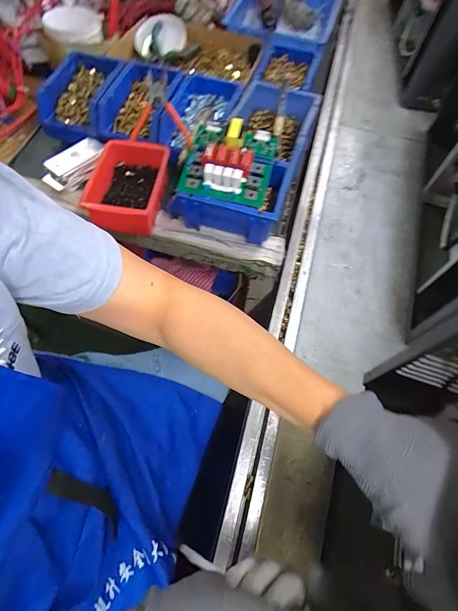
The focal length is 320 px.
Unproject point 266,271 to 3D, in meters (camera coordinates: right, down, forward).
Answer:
(0.055, -0.049, 0.475)

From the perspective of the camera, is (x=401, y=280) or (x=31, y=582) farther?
(x=401, y=280)

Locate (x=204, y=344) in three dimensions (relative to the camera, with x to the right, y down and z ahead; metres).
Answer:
(-0.022, 0.035, 0.288)

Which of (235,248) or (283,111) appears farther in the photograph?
(283,111)

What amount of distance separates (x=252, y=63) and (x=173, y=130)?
0.27 metres

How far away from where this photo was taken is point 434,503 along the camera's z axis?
17.4cm

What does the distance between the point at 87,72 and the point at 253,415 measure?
2.133ft

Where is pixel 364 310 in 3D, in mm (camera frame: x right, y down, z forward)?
(200, 7, 477)

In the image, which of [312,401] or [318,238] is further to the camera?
[318,238]

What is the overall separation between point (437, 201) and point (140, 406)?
0.59m

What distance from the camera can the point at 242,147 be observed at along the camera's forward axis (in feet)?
1.47

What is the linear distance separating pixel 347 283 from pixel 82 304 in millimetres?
381

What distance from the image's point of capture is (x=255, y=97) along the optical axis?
1.874 ft

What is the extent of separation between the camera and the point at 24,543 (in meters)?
0.33

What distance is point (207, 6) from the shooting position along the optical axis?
2.344 ft

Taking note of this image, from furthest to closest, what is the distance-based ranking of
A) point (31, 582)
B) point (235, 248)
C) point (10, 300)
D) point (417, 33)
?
point (417, 33), point (235, 248), point (31, 582), point (10, 300)

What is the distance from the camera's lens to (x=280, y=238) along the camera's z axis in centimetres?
48.8

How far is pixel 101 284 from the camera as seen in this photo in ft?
0.85

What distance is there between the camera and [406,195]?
1.893 feet

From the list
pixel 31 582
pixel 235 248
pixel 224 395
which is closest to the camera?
pixel 31 582

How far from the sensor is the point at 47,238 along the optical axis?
226 mm

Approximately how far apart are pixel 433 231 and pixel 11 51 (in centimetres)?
78.1

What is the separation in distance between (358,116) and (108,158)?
518mm
